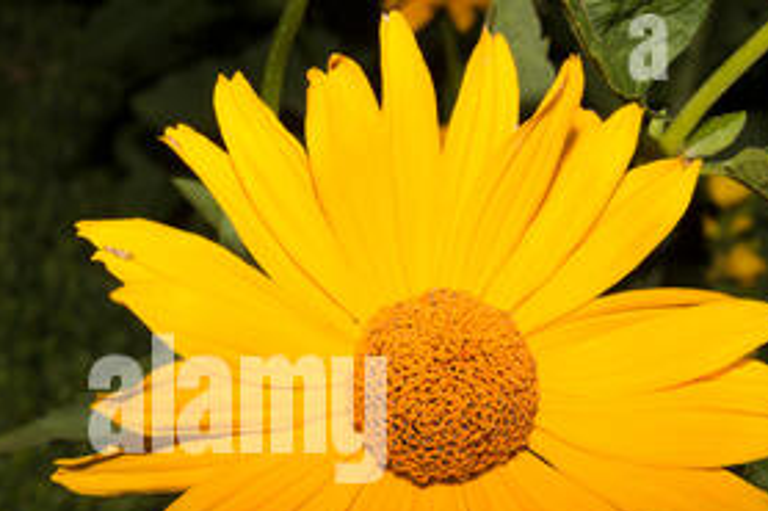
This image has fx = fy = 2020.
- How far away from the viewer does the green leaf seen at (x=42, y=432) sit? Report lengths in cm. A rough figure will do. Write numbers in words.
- Twenty-four centimetres
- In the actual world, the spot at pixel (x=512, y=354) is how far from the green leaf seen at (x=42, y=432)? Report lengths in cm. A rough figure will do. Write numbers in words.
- Six centimetres
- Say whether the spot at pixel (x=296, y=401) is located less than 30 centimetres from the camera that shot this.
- Yes
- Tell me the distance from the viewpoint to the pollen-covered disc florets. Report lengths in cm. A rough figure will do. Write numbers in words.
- Twenty centimetres
